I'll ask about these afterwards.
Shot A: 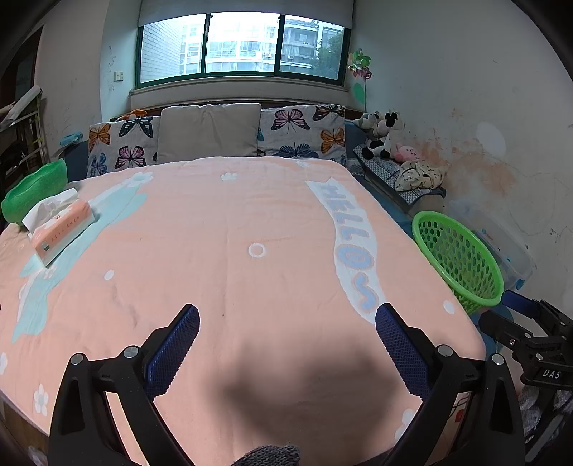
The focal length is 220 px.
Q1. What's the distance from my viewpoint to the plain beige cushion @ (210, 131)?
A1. 1.023 metres

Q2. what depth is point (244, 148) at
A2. 1.110 metres

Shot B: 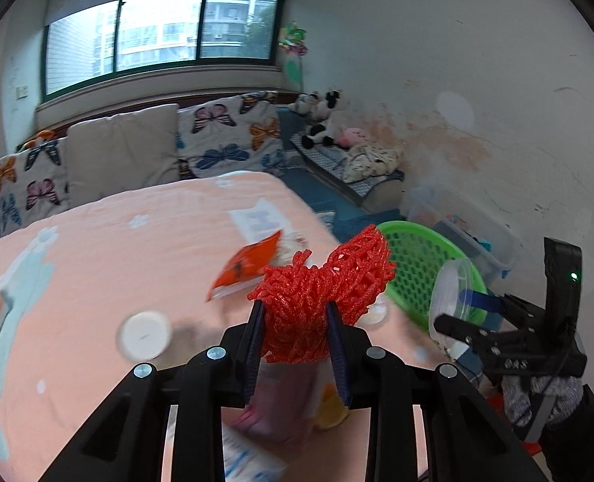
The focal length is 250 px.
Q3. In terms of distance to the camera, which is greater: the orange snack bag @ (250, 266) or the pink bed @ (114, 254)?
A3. the pink bed

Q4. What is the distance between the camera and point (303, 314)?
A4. 0.113 metres

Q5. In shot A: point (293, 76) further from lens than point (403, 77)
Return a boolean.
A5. true

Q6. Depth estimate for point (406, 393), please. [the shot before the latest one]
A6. 0.162 metres

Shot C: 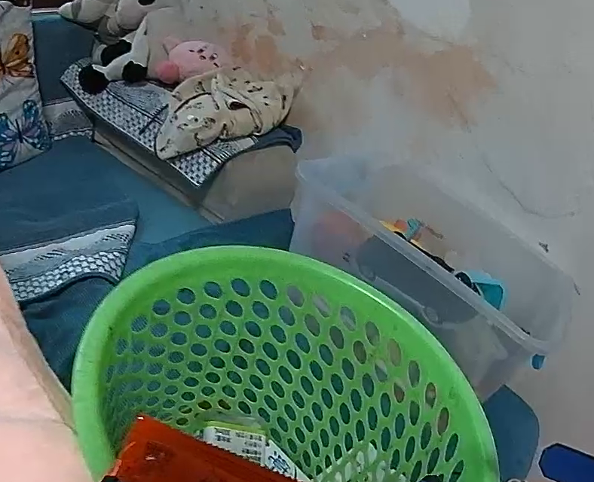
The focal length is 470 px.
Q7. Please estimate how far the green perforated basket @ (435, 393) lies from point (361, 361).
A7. 0.070 metres

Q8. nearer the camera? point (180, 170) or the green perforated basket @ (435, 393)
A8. the green perforated basket @ (435, 393)

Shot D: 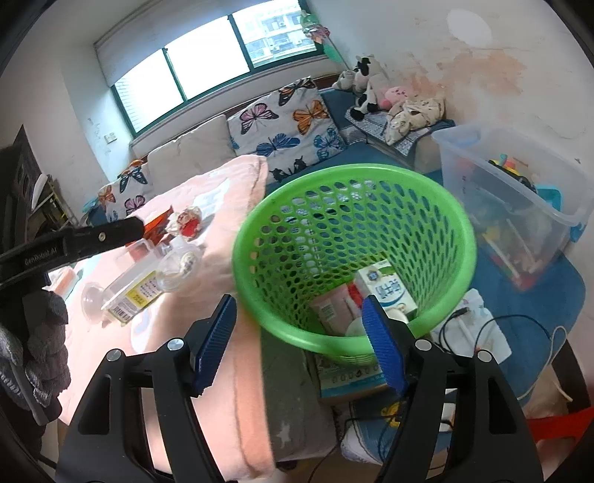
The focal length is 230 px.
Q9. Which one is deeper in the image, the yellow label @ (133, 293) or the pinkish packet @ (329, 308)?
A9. the pinkish packet

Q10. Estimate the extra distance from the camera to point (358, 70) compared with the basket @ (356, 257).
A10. 0.619 metres

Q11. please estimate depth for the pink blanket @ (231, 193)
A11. 0.416 metres

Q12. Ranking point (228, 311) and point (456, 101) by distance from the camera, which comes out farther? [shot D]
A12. point (456, 101)

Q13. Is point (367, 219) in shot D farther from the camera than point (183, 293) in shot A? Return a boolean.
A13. true

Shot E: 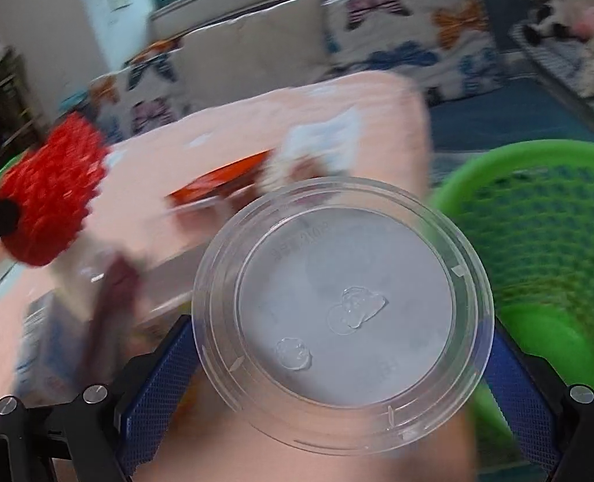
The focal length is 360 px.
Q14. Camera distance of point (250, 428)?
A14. 0.189 metres

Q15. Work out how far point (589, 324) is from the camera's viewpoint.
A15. 0.312 metres

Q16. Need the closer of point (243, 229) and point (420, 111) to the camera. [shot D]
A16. point (243, 229)

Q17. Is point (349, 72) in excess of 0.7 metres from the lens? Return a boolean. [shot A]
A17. true

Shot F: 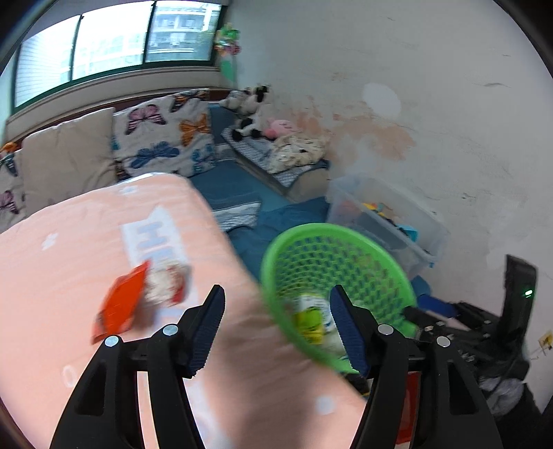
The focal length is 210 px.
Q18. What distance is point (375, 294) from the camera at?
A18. 0.387 metres

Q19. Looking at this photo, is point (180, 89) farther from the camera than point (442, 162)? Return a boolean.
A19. true

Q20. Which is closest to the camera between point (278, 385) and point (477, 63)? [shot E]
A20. point (278, 385)

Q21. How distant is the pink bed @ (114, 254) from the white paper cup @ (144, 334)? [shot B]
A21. 0.247 metres

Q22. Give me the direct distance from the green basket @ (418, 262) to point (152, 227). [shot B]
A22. 0.558 metres

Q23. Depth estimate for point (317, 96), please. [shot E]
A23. 0.521 metres

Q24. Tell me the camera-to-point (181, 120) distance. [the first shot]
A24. 0.973 metres

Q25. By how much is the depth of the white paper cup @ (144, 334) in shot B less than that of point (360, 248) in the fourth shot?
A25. 0.243 metres

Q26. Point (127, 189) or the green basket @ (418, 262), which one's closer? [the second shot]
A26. the green basket @ (418, 262)

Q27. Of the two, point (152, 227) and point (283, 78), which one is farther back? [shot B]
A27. point (283, 78)

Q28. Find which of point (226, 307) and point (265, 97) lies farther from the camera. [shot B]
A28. point (265, 97)

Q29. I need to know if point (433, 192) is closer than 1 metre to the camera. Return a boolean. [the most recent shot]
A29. true

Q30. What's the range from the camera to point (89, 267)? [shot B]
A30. 0.293 metres

